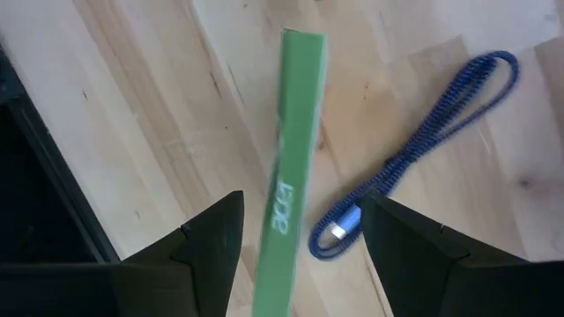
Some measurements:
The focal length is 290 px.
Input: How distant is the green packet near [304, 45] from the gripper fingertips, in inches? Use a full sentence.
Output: The gap from the gripper tips to the green packet near [304, 45] is around 2.2 in.
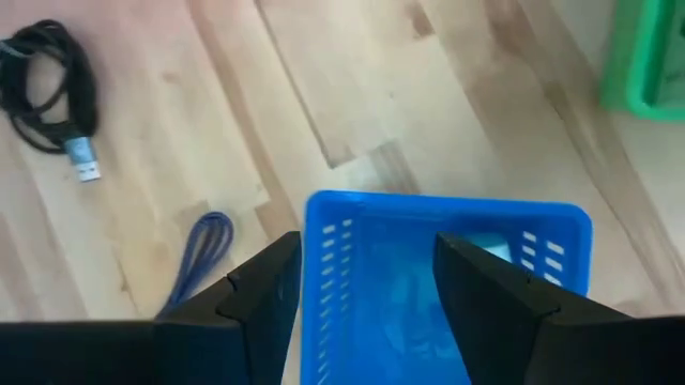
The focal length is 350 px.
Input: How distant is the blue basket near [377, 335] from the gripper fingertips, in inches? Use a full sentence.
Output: The gap from the gripper tips to the blue basket near [377, 335] is around 4.7 in.
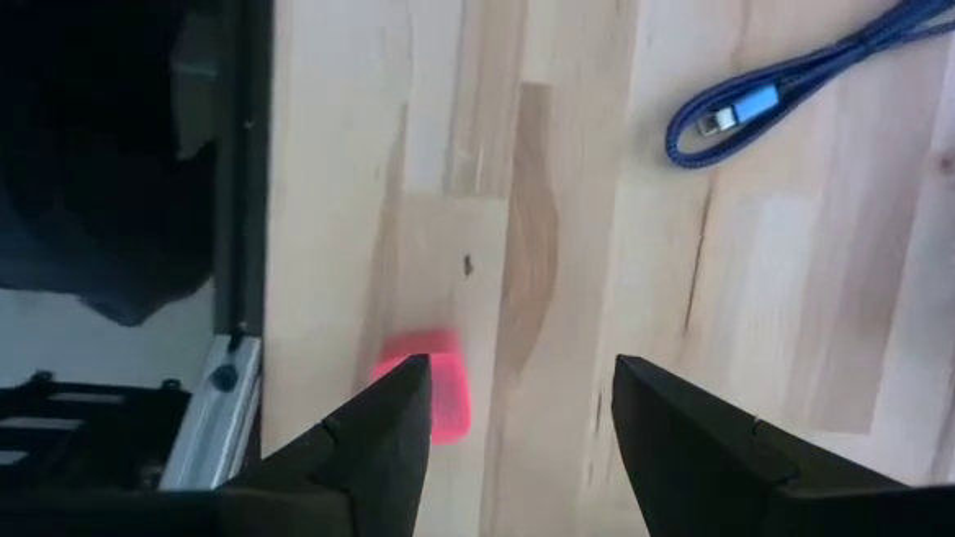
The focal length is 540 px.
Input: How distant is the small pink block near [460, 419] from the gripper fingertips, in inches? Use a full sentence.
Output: The gap from the gripper tips to the small pink block near [460, 419] is around 4.4 in.
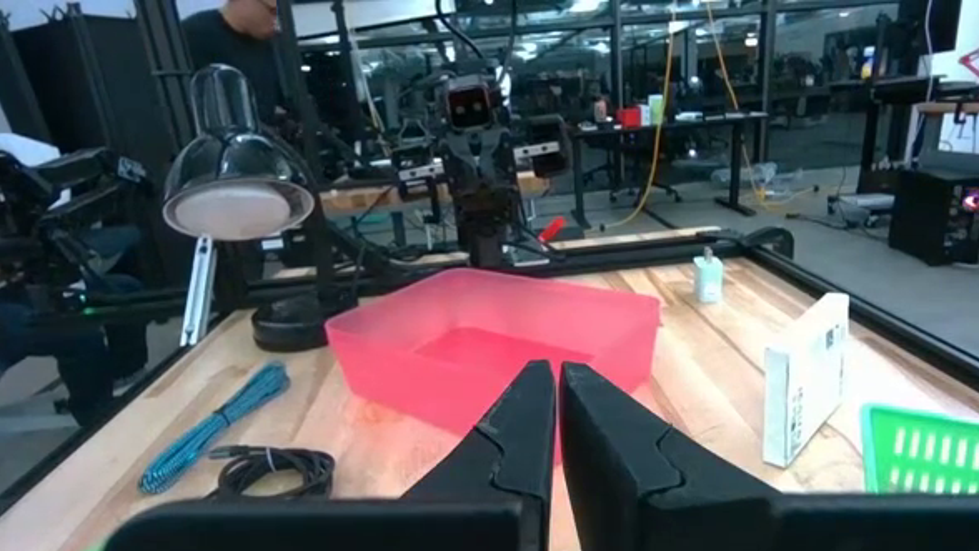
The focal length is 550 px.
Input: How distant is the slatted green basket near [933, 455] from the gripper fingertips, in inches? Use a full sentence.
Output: The gap from the gripper tips to the slatted green basket near [933, 455] is around 11.6 in.
